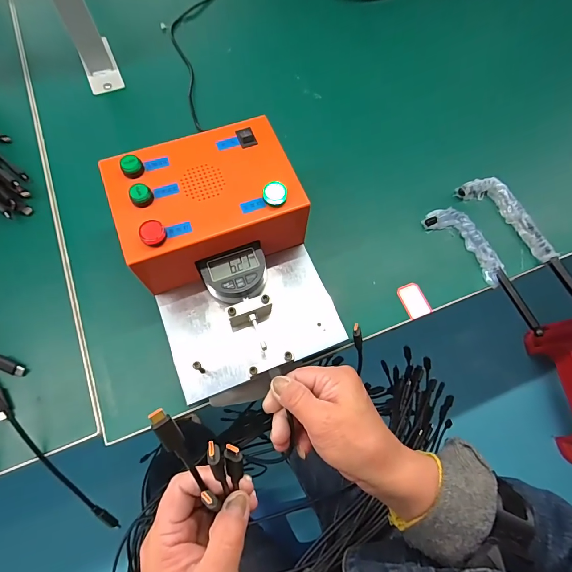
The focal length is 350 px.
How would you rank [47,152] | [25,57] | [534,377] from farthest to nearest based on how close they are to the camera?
[534,377] → [25,57] → [47,152]

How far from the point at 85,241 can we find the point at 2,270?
0.082 meters

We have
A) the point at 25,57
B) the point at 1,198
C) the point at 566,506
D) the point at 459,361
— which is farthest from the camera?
the point at 459,361

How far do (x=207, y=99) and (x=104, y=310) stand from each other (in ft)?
0.961

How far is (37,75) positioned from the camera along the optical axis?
451 mm

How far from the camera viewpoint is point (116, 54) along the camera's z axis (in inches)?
18.64

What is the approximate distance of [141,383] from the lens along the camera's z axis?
1.057ft

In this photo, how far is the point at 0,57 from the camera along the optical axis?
475mm

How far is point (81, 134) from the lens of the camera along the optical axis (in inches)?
16.63

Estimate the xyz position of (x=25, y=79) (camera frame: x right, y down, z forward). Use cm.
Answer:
(-33.2, -26.3, 44.8)

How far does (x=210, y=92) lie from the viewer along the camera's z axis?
1.497ft

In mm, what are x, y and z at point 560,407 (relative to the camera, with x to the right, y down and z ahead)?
(880, 389, 1128)

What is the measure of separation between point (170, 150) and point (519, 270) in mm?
369

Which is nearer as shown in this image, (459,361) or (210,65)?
(210,65)

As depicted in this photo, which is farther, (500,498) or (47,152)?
(47,152)

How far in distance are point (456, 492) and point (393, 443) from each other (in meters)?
0.054

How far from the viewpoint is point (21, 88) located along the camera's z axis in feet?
1.450

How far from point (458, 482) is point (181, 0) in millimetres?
680

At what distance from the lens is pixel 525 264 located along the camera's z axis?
0.375 meters

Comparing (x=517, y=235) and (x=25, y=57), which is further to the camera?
(x=25, y=57)

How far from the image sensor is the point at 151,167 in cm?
29.4

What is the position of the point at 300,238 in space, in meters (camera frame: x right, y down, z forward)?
(0.014, -0.046, 0.342)
